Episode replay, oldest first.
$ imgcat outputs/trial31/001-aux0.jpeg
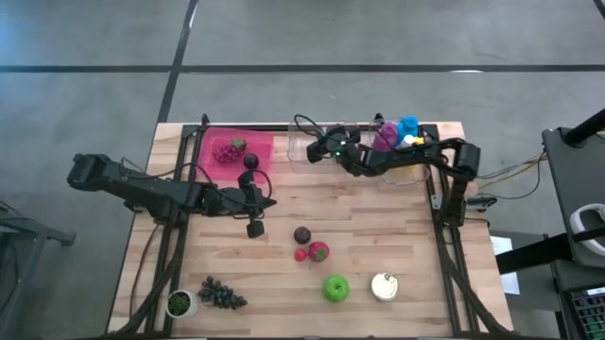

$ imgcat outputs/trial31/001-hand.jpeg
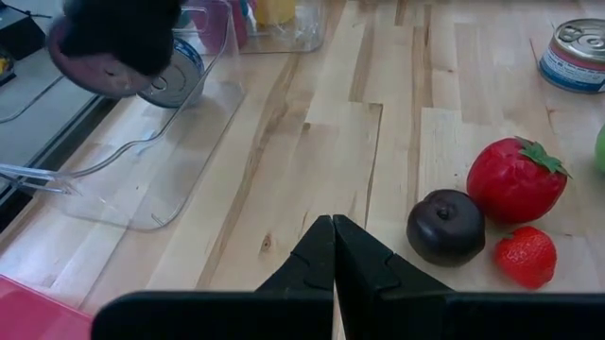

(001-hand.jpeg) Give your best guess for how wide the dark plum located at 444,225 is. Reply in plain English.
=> Around 57 mm, I'd say.
